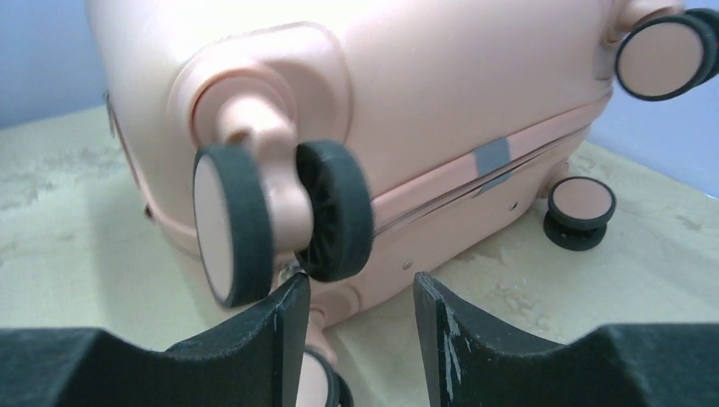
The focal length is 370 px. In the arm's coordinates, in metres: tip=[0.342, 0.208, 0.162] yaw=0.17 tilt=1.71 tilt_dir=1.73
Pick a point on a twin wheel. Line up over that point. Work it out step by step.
Twin wheel: at (233, 220)
Going straight down, the gripper lands at: (360, 298)
Offset right in the image ~ -0.037 m
Offset up in the image ~ -0.013 m, ignoring height (the point only appears above the landing spot because of the viewpoint)
Image right, in the arm's axes = (cos(yaw), sin(yaw)) = (cos(0.17), sin(0.17)) = (0.986, 0.169)
Image up, in the arm's axes = (-sin(yaw), cos(yaw)) = (-0.169, 0.986)
Move = offset right * image right + offset up * image up = -0.037 * (0.986, 0.169) + (-0.013) * (-0.169, 0.986) = (-0.034, -0.019) m
Target = tip + move = (0.342, 0.208) + (-0.034, -0.019) = (0.308, 0.189) m
Distance to move = sqrt((-0.034)**2 + (-0.019)**2) = 0.039 m
Lined up before the move (within 0.02 m)? 0.039 >= 0.02, so no
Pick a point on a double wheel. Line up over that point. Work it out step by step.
Double wheel: at (667, 61)
Going straight down, the gripper lands at: (360, 298)
Offset right in the image ~ 0.204 m
Offset up in the image ~ 0.148 m
Image right, in the arm's axes = (cos(yaw), sin(yaw)) = (cos(0.17), sin(0.17)) = (0.986, 0.169)
Image up, in the arm's axes = (-sin(yaw), cos(yaw)) = (-0.169, 0.986)
Move = offset right * image right + offset up * image up = 0.204 * (0.986, 0.169) + 0.148 * (-0.169, 0.986) = (0.176, 0.180) m
Target = tip + move = (0.342, 0.208) + (0.176, 0.180) = (0.518, 0.388) m
Distance to move = sqrt(0.176**2 + 0.180**2) = 0.252 m
Lined up before the move (within 0.02 m)? 0.252 >= 0.02, so no
